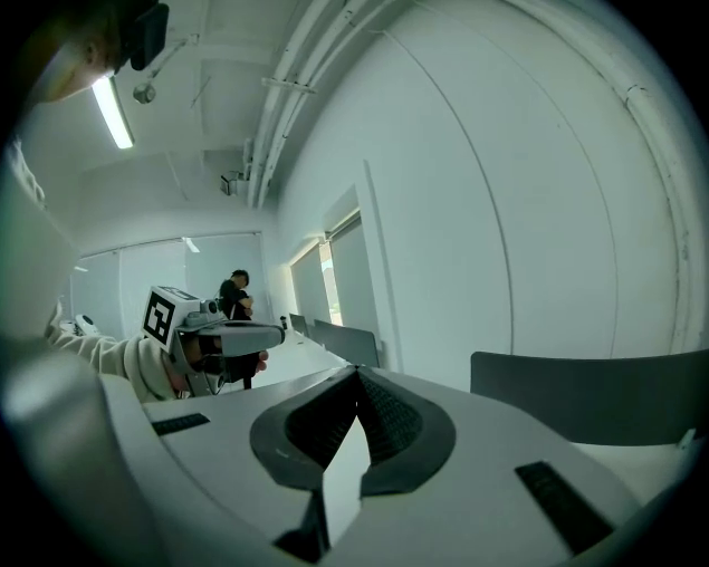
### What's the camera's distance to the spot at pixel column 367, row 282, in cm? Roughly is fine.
Roughly 115 centimeters.

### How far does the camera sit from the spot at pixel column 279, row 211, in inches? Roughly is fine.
Approximately 95 inches.

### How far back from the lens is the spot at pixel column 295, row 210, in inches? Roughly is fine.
About 69 inches.

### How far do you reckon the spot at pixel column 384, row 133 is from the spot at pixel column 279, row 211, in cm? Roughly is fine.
About 224 centimeters.

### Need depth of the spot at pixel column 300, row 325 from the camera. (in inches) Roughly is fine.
Around 74 inches.

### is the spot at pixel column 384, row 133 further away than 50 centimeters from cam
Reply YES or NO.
YES

